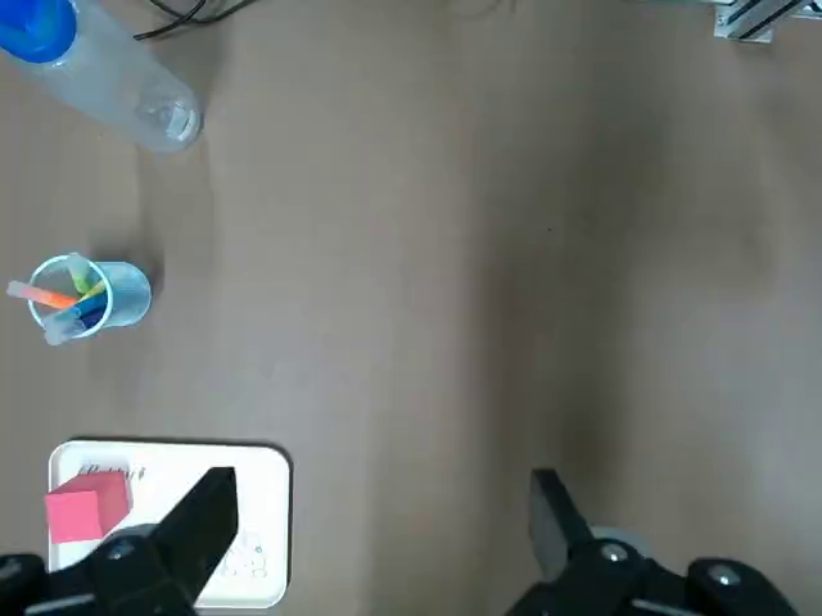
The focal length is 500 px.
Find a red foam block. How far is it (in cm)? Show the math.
Pixel: (90, 503)
Endpoints: (83, 474), (91, 539)
Size in the image = √((91 - 83)² + (539 - 474)²) = 65 px
Physical size ≈ 8.2 cm
Distance = focal length · physical size / size in the image = 500 · 8.2 / 65 = 63.1 cm
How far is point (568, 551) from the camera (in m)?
0.105
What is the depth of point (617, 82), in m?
0.630
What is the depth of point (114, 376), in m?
0.635
